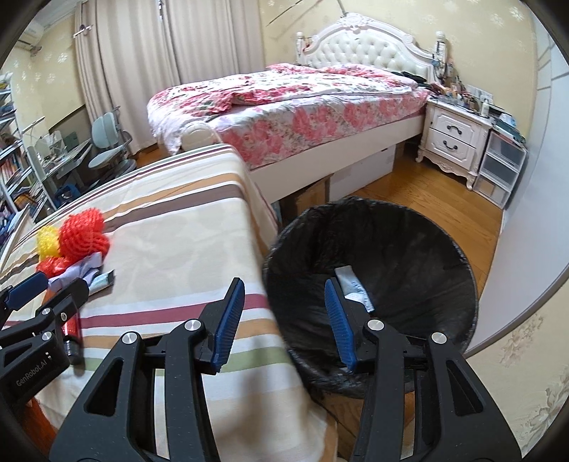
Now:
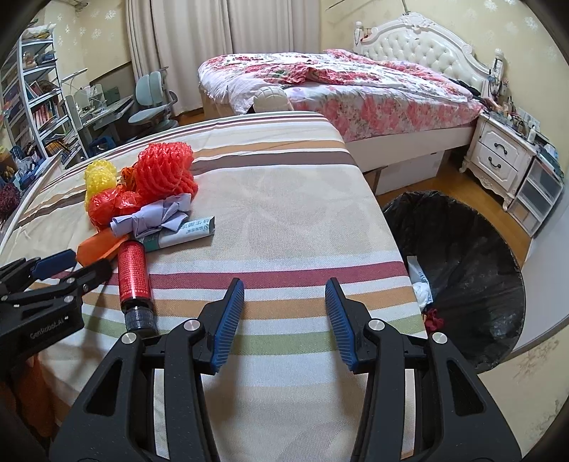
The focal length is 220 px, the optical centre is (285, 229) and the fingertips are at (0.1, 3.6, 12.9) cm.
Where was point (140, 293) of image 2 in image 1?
[70, 332]
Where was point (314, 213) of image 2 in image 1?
[182, 256]
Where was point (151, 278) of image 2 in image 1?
[80, 321]
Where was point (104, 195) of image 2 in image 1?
[44, 262]
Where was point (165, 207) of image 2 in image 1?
[81, 266]
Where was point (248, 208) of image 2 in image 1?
[138, 258]
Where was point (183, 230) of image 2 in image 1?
[93, 283]
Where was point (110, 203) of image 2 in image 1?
[48, 269]
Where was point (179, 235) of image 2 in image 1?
[91, 287]
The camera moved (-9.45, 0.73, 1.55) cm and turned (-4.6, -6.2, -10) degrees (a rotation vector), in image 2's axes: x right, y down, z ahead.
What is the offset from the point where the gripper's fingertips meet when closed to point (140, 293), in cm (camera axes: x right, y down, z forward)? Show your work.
Match in image 1: (70, 332)
Lens distortion: too large to triangulate
Depth by eye ~ 10.5 cm
Right of the camera ~ -8.6 cm
Down from the camera ~ 3.8 cm
From the fingertips = (right, down, depth) - fingertips = (-8.6, 3.8, 10.5) - (0.1, 3.6, 12.9) = (-8.7, 0.2, -2.4) cm
If I closed now, would that point be between the fingertips? no
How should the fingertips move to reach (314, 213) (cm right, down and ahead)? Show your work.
Match in image 1: (182, 256)
Lens distortion: too large to triangulate
Depth by eye ~ 17.1 cm
Right of the camera = (x - centre x) * depth / focal length = (314 - 285) * 17.1 / 220 = 2.3 cm
Down from the camera = (y - centre y) * depth / focal length = (213 - 229) * 17.1 / 220 = -1.2 cm
From the fingertips = (right, down, depth) - fingertips = (2.3, -1.2, 17.1) - (0.1, 3.6, 12.9) = (2.2, -4.8, 4.2) cm
If I closed now, would that point be between the fingertips? no
